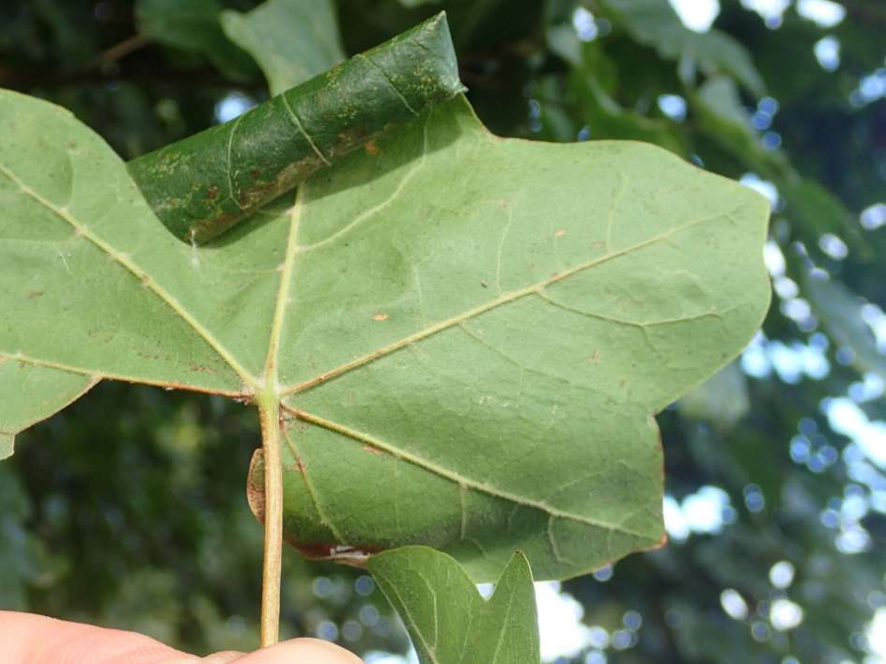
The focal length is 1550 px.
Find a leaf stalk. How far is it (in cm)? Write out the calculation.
Position in the image: (272, 517)
Edges: (270, 390), (272, 645)
Apparent size = √((272 - 270)² + (645 - 390)²) = 255 px
Actual size ≈ 2.0 cm
Depth = focal length × actual size / apparent size = 1550 × 2.0 / 255 = 12.2 cm
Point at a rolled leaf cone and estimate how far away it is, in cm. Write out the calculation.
Position in the image: (296, 132)
Edges: (154, 208), (452, 49)
Apparent size = √((452 - 154)² + (208 - 49)²) = 338 px
Actual size ≈ 2.8 cm
Depth = focal length × actual size / apparent size = 1550 × 2.8 / 338 = 12.8 cm
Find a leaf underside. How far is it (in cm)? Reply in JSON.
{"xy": [323, 303], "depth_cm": 13.1}
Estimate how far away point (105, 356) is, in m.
0.129
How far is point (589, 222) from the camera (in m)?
0.128
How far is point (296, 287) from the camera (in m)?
0.132
